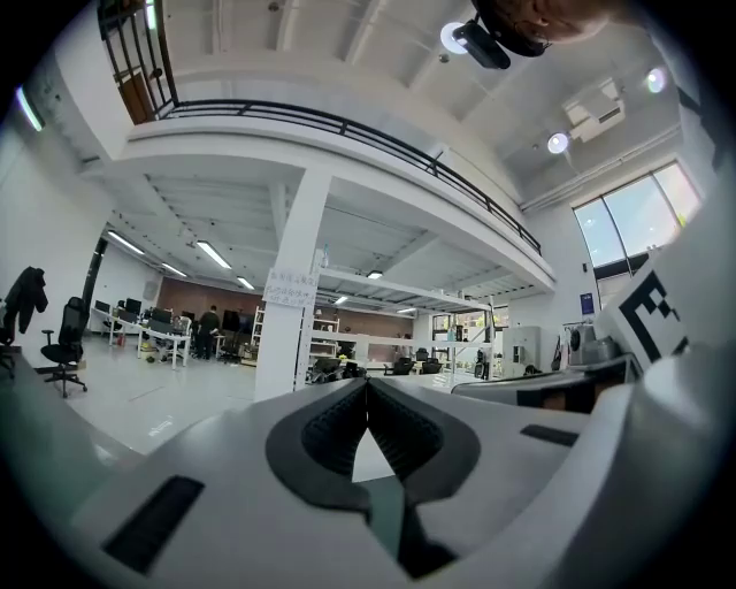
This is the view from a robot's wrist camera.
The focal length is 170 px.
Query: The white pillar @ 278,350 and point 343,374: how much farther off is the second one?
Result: Around 0.32 m, I think.
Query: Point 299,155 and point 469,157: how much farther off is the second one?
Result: Around 1.73 m, I think.
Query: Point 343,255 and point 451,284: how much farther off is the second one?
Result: Around 0.88 m, I think.
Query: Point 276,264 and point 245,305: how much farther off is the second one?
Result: Around 3.57 m, I think.
